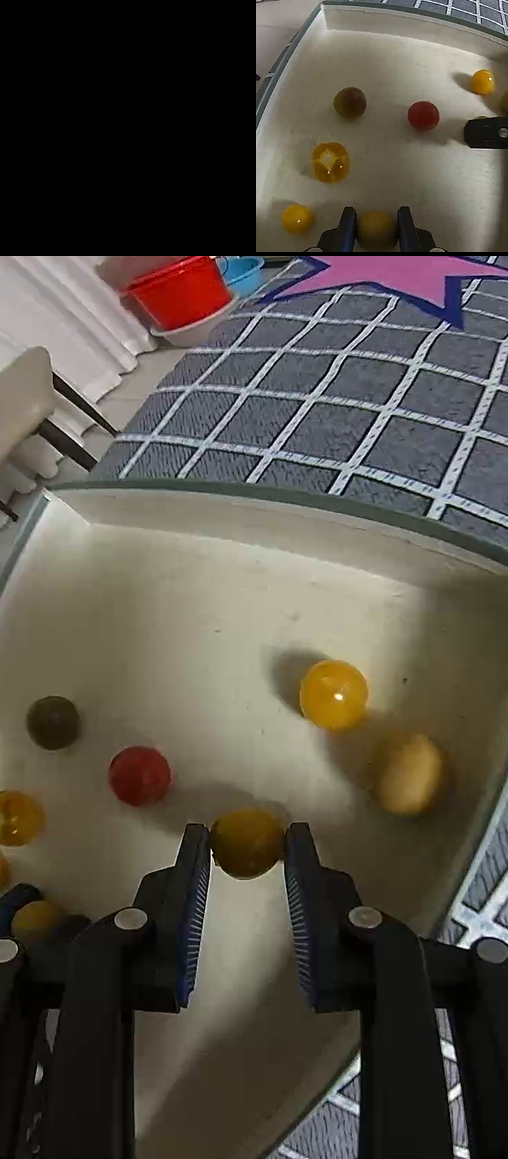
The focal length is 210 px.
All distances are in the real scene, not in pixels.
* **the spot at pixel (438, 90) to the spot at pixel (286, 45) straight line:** 105.6cm
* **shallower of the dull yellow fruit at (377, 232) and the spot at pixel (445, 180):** The dull yellow fruit at (377, 232)
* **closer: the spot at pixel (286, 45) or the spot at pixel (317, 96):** The spot at pixel (317, 96)
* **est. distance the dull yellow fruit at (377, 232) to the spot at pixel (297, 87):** 12.7cm
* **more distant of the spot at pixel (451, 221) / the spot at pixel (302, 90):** The spot at pixel (302, 90)
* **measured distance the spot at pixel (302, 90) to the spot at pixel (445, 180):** 13.0cm
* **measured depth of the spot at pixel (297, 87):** 16.1cm
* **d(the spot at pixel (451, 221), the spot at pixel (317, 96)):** 13.6cm
